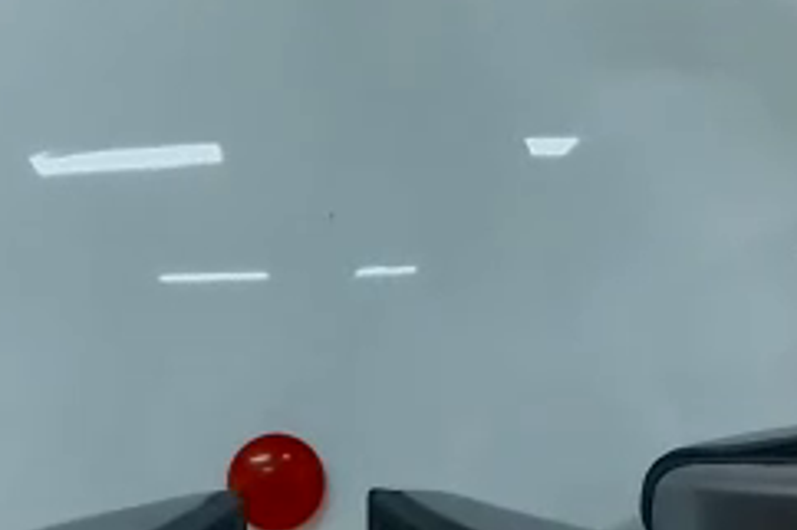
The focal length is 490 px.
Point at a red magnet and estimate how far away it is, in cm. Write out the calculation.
Pixel: (281, 485)
Endpoints: (228, 483), (324, 483)
Apparent span = 324 - 228 = 96 px
Real span ~ 2.9 cm
Distance from the camera = focal length * real span / apparent span = 490 * 2.9 / 96 = 14.8 cm
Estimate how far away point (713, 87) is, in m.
0.227
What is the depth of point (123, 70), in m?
0.191
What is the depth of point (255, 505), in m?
0.137
